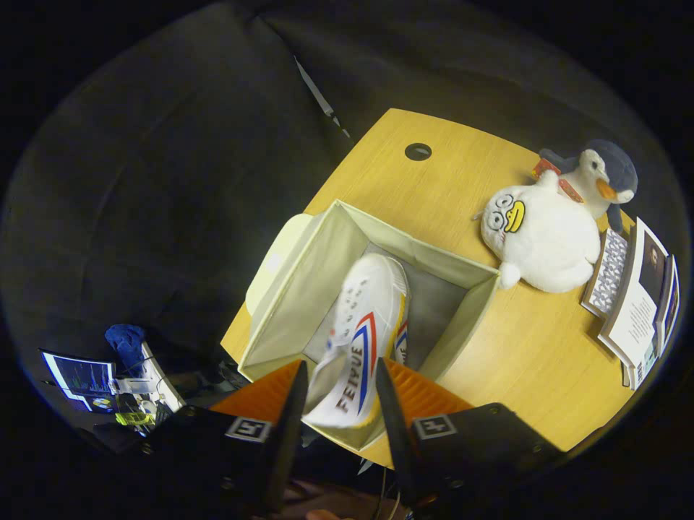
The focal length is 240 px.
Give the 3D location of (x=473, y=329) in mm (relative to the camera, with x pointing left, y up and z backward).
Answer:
(-109, -68, -176)

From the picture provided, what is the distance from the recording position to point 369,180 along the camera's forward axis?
474 millimetres

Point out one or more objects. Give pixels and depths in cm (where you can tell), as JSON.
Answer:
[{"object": "white shoe", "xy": [356, 339]}, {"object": "white plush duck", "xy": [541, 242], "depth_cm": 22.7}, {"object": "storage box", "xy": [298, 289], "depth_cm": 27.7}, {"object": "penguin toy", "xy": [603, 178]}]

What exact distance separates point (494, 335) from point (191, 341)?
1140 mm

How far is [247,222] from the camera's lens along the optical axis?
80.6 centimetres

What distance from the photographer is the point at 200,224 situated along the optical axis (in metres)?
0.663

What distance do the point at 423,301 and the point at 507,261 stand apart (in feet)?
0.489

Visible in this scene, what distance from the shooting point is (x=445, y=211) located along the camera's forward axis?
0.395m

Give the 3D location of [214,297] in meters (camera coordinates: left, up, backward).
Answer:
(0.548, -0.175, -0.860)

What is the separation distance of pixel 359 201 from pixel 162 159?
555 millimetres

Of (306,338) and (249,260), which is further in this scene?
(249,260)

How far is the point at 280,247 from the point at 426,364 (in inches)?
15.61

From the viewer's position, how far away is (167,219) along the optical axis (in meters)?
0.557

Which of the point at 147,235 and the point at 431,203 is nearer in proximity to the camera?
the point at 431,203

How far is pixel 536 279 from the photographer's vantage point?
9.83 inches

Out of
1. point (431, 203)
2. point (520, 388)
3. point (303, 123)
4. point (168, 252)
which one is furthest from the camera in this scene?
point (303, 123)

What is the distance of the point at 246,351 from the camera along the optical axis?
0.244m

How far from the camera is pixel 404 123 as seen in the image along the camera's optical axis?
0.494 meters
